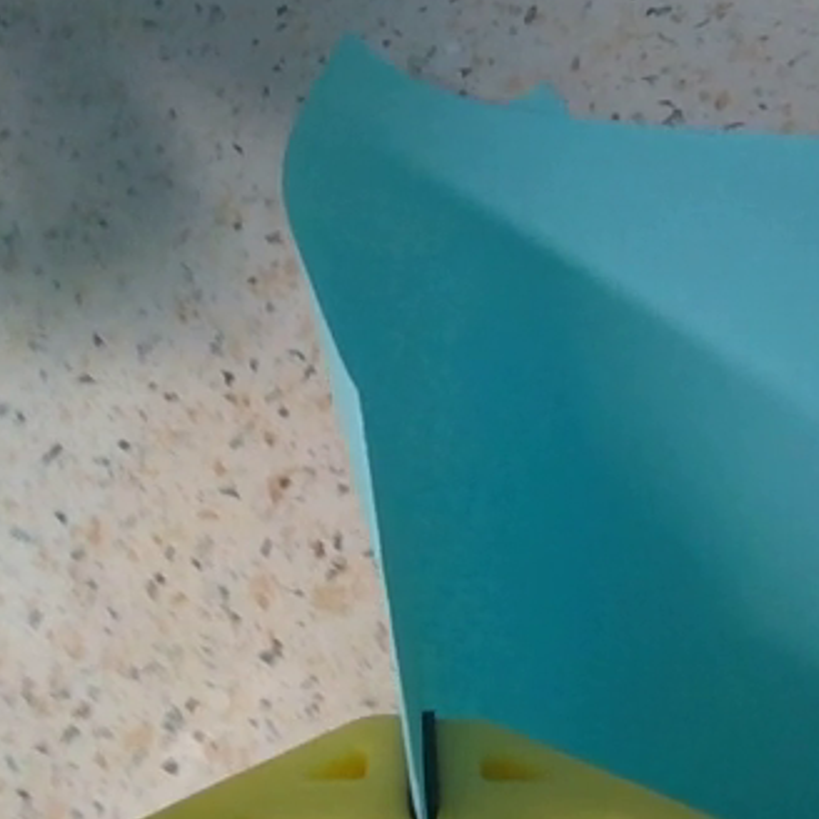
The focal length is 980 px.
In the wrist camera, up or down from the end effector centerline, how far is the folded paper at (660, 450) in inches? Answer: 0.4 inches up
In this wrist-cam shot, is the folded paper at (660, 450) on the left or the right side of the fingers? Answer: right
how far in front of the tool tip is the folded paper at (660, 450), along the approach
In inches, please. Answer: about 1.8 inches
